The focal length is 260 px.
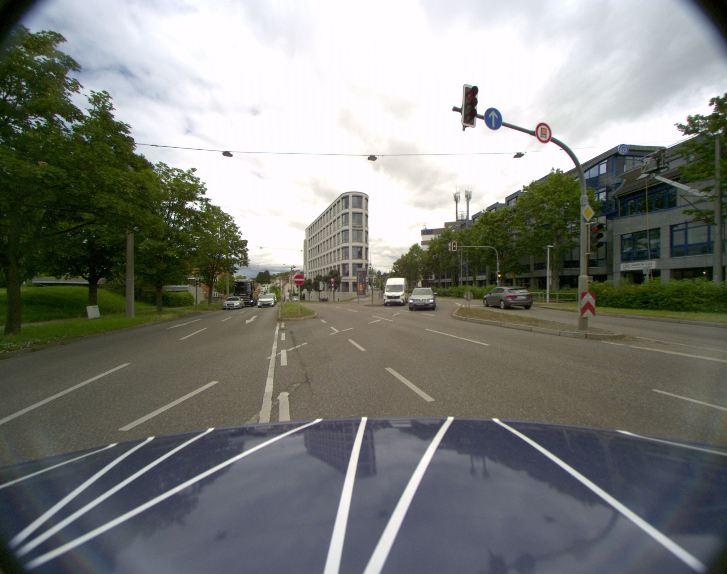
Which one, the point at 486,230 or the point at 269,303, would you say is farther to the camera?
the point at 486,230

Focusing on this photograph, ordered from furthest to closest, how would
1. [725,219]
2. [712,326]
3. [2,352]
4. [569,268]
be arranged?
1. [569,268]
2. [725,219]
3. [712,326]
4. [2,352]

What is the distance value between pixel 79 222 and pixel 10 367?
5123 millimetres

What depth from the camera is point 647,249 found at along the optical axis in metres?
23.3

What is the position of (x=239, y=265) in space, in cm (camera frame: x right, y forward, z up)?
(-1619, 3292, 309)

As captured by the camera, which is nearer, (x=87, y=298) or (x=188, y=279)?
(x=188, y=279)

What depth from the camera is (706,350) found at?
19.9 ft

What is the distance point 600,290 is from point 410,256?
60.2m

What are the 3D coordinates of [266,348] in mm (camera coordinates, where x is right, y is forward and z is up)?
(-2951, 7611, -1738)

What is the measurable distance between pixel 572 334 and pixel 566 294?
23.4m

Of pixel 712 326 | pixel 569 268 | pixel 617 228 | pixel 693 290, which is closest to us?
pixel 712 326

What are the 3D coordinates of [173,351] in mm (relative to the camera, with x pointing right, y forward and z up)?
(-5664, 7547, -1805)

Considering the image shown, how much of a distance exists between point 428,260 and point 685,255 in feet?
137

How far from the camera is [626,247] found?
1008 inches

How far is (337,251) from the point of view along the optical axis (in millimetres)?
55205

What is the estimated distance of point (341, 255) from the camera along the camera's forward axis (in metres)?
53.1

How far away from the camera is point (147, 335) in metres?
10.6

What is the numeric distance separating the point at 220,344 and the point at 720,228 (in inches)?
1109

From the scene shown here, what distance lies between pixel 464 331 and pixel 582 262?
33.3 metres

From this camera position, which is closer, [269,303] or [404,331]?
[404,331]

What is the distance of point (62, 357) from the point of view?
23.2 ft

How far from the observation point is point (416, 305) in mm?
18646

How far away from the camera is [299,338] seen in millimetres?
8878
